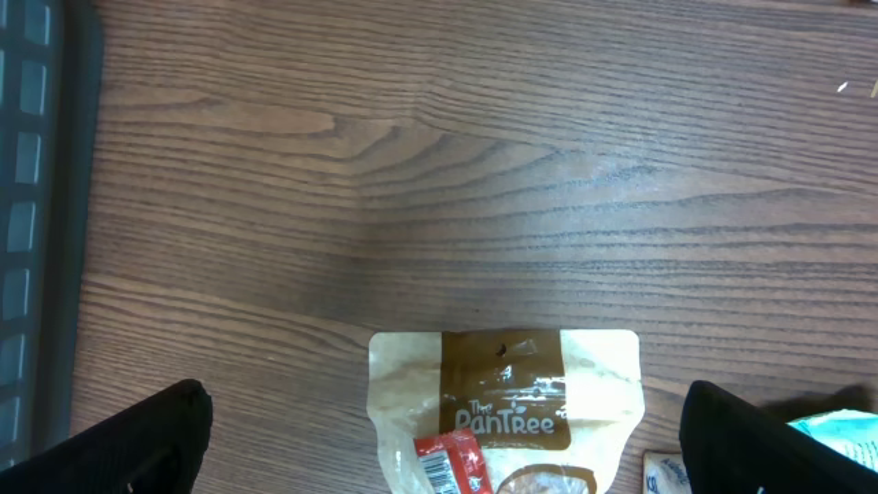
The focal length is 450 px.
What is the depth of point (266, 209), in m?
0.27
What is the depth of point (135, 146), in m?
0.28
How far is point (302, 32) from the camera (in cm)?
26.6
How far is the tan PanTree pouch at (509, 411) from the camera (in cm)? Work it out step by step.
Real size ~ 15.5 cm
Opposite edges: (368, 411), (642, 411)
Size in pixels = 642 - 368 = 274 px
Depth = focal length * real size / size in pixels = 450 * 15.5 / 274 = 25.5 cm
